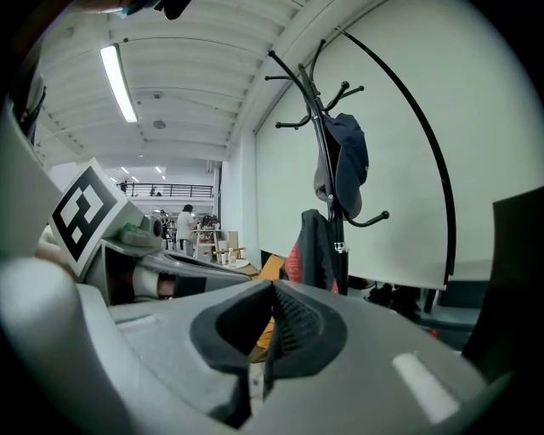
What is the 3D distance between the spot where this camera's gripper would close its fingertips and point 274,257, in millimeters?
853

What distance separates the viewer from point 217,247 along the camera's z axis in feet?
8.34

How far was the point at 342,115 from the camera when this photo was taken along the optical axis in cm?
26.4

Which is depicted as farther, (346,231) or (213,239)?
(213,239)

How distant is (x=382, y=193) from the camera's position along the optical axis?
1.557 feet

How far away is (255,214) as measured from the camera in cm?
175.9

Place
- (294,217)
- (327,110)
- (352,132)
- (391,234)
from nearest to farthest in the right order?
(352,132), (327,110), (391,234), (294,217)

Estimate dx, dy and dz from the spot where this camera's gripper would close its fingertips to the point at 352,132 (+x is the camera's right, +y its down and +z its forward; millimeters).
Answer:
(172, -228, 109)

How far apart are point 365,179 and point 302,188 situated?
2.387ft

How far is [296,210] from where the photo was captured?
1025mm

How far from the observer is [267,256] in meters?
1.77

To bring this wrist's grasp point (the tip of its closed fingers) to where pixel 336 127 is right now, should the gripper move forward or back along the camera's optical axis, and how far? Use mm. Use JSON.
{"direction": "forward", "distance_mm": 147}

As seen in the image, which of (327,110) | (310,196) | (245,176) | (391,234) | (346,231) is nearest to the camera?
(327,110)

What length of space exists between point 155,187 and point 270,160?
4.87 metres

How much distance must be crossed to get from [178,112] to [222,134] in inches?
37.76

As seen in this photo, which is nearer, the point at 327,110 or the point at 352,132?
the point at 352,132

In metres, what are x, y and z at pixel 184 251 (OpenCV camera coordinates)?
(-2.078, 0.843, 2.581)

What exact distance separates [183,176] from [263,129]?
3.94m

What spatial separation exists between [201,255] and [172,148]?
8.006ft

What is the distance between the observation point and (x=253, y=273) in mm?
945

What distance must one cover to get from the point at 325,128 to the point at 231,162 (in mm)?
2493

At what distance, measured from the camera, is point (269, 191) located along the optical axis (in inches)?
56.71

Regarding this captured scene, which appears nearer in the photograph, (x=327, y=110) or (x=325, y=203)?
(x=327, y=110)

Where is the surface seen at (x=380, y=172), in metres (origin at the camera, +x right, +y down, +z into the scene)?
(0.497, -0.200, 0.478)

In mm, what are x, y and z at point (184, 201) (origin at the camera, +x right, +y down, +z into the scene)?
(-3204, -503, 4056)

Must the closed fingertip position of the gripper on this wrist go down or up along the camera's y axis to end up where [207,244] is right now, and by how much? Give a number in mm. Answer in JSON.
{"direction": "down", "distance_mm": 578}

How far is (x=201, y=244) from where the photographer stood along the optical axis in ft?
8.43
